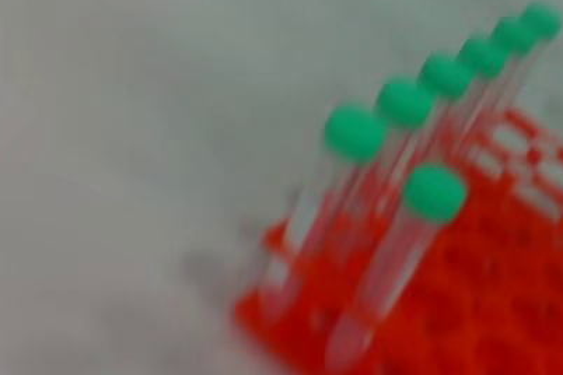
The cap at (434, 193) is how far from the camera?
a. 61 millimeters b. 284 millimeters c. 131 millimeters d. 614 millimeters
b
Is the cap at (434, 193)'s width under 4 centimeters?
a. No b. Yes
b
